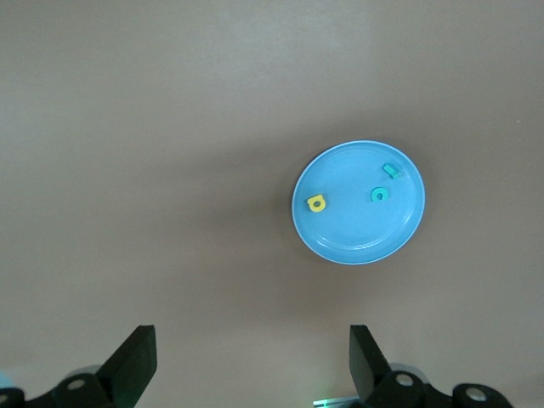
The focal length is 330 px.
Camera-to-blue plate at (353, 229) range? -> around 52.6 centimeters
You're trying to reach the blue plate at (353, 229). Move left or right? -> right
